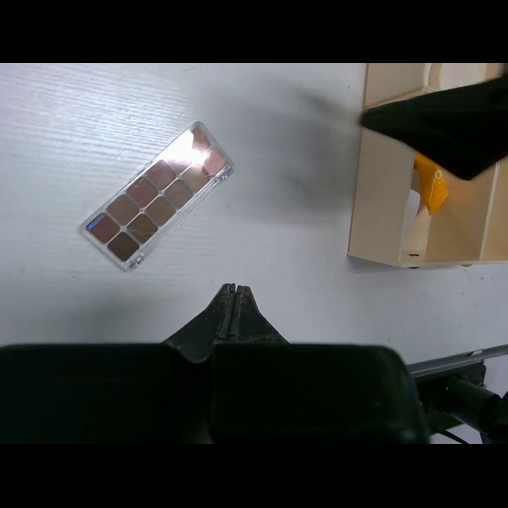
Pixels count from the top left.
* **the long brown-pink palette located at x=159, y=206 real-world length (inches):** 5.2
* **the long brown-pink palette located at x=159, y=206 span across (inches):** 2.0
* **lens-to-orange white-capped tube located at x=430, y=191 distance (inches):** 14.6
